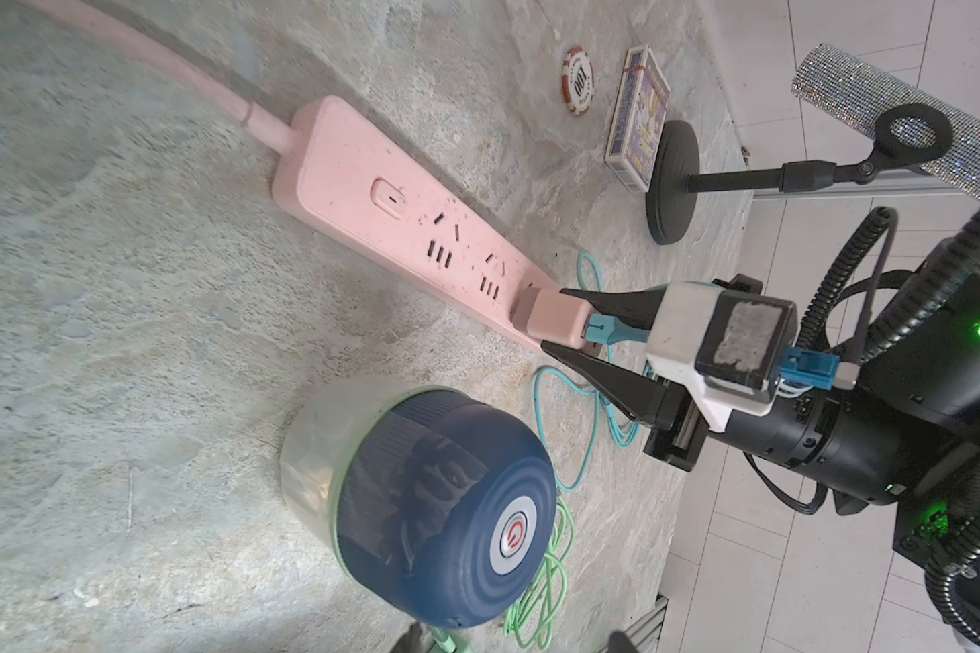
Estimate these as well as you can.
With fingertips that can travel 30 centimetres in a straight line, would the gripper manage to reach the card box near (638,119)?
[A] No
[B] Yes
A
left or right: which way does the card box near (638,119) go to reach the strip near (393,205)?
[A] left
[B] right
A
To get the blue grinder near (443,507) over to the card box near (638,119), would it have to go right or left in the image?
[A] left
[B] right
B
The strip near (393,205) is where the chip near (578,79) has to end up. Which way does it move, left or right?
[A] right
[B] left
B
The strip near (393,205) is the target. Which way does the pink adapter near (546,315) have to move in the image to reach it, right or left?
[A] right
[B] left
B
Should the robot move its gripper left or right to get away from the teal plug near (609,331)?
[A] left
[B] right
A
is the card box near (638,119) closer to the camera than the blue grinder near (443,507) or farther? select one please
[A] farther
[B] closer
A
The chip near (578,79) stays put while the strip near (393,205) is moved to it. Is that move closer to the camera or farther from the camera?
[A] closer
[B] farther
B
